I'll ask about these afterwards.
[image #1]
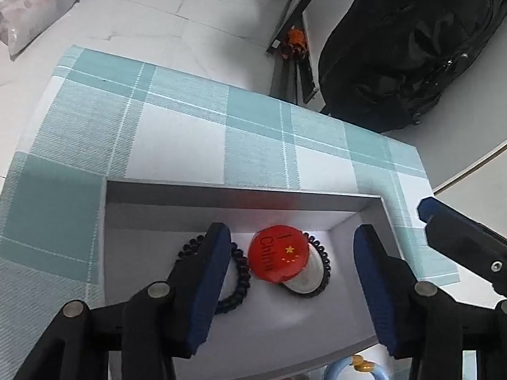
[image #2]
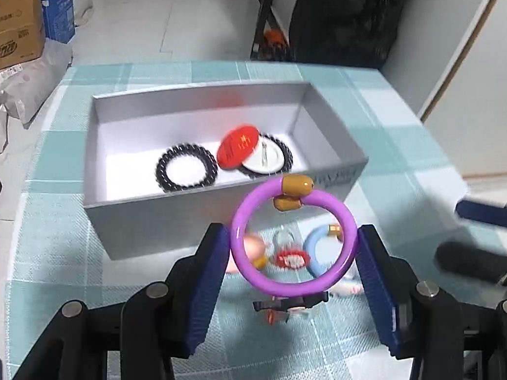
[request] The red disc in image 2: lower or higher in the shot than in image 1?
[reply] higher
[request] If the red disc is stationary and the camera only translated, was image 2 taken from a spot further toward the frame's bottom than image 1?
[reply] yes
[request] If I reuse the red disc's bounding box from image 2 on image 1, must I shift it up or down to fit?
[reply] down
